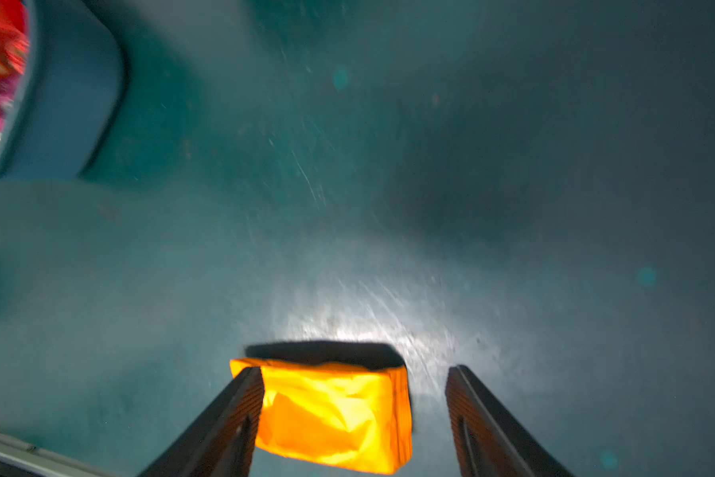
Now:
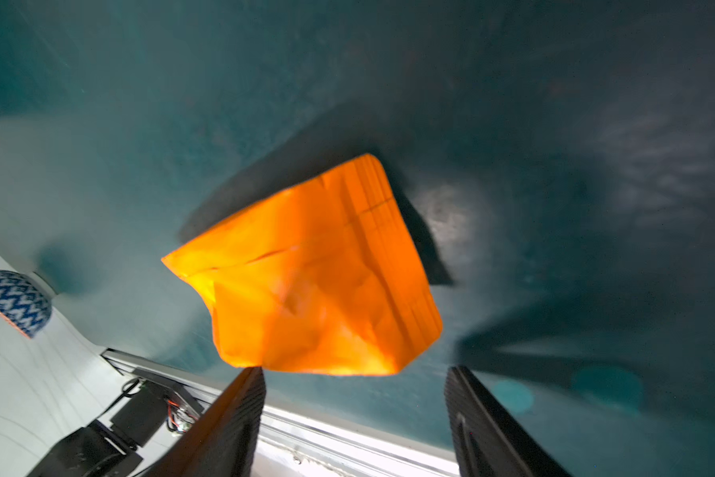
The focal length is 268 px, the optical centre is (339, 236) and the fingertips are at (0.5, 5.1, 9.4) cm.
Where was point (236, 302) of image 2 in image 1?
[296, 411]
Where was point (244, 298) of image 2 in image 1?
[306, 410]
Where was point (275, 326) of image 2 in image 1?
[332, 435]
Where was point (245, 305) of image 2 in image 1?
[305, 415]
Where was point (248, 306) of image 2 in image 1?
[308, 416]
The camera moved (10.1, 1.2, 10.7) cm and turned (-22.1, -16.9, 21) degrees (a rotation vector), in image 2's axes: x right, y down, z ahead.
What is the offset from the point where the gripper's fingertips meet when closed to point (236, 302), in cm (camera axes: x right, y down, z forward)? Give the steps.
Same point in image 1: (296, 411)
Lens distortion: small
With the camera's turn undone = (296, 411) rotated by (22.1, 16.9, -21) degrees = (415, 282)
Disparity in x = 415 - 236 = 179 px
Pixels from centre = 415 - 339 = 76 px
Depth = (focal length * move right - pixels from centre * move ahead) / disparity = (268 * 10.1 - 76 * 10.7) / 179 = (2706.8 - 813.2) / 179 = 1893.6 / 179 = 10.6 cm
Right of the camera ≈ -4.1 cm
Down from the camera ≈ 2.4 cm
From the fingertips = (right, down, depth) - fingertips = (-4.1, 2.4, 10.6) - (0.5, 5.1, 9.4) = (-4.6, -2.7, 1.2) cm
Between the fingers? no
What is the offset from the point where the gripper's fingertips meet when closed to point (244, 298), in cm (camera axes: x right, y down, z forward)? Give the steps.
Same point in image 1: (306, 410)
Lens distortion: small
With the camera's turn undone = (306, 410) rotated by (22.1, 16.9, -21) degrees = (424, 279)
Disparity in x = 424 - 244 = 180 px
Pixels from centre = 424 - 339 = 85 px
Depth = (focal length * move right - pixels from centre * move ahead) / disparity = (268 * 10.1 - 85 * 10.7) / 180 = (2706.8 - 909.5) / 180 = 1797.3 / 180 = 10.0 cm
Right of the camera = (x - centre x) * depth / focal length = (244 - 339) * 10.0 / 268 = -3.5 cm
Down from the camera = (y - centre y) * depth / focal length = (298 - 236) * 10.0 / 268 = 2.3 cm
From the fingertips = (right, down, depth) - fingertips = (-3.5, 2.3, 10.0) - (0.5, 5.1, 9.4) = (-4.0, -2.8, 0.6) cm
Between the fingers? no
